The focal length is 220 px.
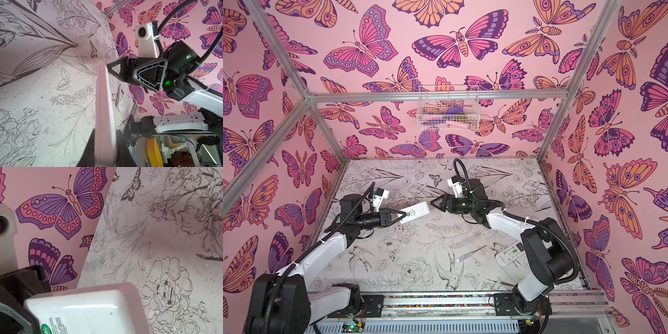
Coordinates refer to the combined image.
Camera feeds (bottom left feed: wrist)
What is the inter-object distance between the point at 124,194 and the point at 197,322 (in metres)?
0.345

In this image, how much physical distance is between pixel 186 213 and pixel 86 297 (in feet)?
0.758

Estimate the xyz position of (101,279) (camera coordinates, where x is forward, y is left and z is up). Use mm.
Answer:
(531, 22, -65)

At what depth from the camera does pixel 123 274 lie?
44.7cm

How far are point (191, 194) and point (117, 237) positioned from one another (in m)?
0.218

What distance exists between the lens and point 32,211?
0.636 meters

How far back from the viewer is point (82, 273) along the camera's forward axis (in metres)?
0.651

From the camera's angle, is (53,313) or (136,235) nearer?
(53,313)

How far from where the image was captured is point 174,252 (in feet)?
1.063

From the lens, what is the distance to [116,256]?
0.491m

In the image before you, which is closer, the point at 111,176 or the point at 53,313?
the point at 53,313

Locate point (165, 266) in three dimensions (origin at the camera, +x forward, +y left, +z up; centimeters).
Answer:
(33.7, -8.5, -2.4)

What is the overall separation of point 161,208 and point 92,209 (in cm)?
34.6

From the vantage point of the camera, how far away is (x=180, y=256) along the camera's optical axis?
313 millimetres

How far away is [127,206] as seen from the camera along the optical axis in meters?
0.498

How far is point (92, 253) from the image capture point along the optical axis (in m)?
0.618

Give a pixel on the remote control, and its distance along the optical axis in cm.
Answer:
(92,327), 14.9 cm

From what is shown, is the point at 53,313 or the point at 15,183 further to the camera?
the point at 15,183
